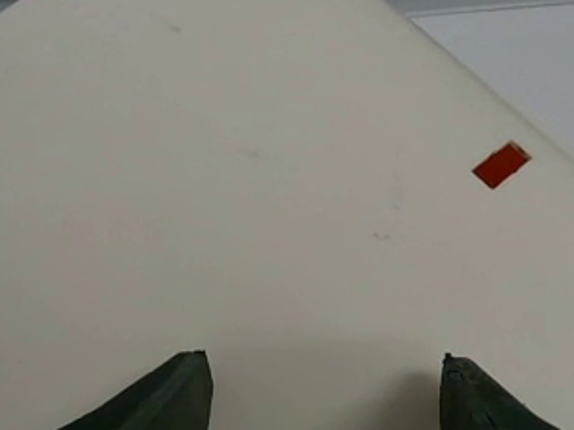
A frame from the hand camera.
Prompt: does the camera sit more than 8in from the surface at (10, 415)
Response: No.

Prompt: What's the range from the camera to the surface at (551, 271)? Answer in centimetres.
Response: About 16cm from the camera.

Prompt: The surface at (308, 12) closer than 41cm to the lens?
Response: Yes.

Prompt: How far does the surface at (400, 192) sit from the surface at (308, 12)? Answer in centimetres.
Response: 5cm

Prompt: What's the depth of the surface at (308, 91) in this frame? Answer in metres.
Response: Its depth is about 0.18m.

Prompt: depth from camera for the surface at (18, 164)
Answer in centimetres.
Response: The camera is 17cm from the surface at (18, 164).

